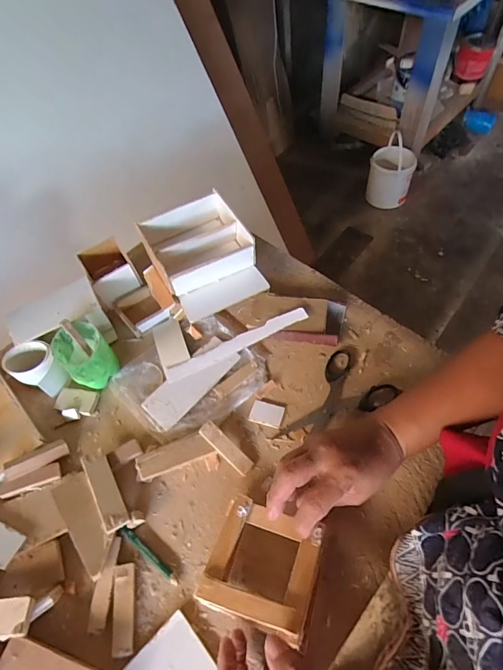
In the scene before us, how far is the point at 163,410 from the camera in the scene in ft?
1.520

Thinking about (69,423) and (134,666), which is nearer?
(134,666)

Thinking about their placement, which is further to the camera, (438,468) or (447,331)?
(447,331)

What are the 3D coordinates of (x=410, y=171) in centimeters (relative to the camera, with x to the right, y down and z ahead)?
(78.5, -81.2, 191.6)

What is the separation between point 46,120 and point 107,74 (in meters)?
0.272

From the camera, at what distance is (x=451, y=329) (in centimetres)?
143.9

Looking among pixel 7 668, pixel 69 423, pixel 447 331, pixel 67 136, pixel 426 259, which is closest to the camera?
pixel 7 668

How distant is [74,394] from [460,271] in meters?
1.658

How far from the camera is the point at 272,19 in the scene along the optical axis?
2.067 metres

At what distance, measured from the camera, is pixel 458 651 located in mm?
270

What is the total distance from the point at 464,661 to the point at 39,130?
1590mm

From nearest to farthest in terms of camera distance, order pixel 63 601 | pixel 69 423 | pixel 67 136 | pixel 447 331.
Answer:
pixel 63 601, pixel 69 423, pixel 67 136, pixel 447 331

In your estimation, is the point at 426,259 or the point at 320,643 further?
the point at 426,259

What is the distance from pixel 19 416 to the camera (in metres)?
0.451

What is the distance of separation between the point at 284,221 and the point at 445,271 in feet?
2.371

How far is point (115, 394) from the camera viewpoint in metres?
0.483

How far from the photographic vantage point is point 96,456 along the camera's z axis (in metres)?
0.423

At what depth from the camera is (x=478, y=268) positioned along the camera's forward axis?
1.662 meters

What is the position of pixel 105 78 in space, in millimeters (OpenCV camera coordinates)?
(-440, -771, 1162)

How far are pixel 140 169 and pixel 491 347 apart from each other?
136.2 cm

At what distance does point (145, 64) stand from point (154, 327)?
973 mm

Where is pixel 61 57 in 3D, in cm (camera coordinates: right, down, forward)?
(-55.9, -81.6, 113.7)

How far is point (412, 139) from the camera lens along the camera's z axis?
2.110 metres
